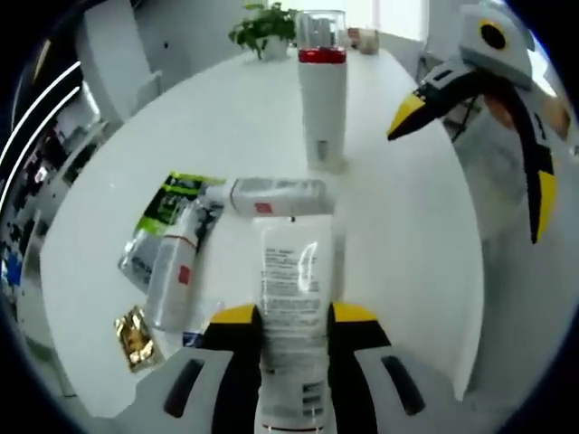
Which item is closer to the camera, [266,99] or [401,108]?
[401,108]

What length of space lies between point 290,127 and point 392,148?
6.04 inches

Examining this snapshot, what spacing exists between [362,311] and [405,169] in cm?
19.0

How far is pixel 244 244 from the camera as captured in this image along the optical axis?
17.0 cm

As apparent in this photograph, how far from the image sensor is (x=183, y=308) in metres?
0.129

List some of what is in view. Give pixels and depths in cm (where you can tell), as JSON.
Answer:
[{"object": "tall white bottle", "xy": [322, 99], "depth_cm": 13.8}, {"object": "white table", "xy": [407, 271], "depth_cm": 14.1}, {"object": "red-labelled tube", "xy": [172, 271], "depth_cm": 13.0}, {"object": "gold sachet", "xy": [134, 336]}, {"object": "potted plant", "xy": [264, 23]}, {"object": "white tube", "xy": [291, 271], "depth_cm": 11.0}]

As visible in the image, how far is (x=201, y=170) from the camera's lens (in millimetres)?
241

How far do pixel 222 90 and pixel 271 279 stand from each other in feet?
1.909

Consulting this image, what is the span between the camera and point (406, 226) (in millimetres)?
164

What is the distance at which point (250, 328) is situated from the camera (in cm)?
7.8

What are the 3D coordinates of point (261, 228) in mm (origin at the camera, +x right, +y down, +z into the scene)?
(-20, 7, 119)

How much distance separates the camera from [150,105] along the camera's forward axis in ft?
2.081

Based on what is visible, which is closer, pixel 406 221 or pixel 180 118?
pixel 406 221

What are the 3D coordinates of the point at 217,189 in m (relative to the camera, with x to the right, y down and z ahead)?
(-0.076, -0.028, 0.179)

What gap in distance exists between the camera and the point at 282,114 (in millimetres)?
304

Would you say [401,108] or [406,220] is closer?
[401,108]

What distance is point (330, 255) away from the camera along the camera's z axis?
0.116m

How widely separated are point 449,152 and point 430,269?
21.4cm
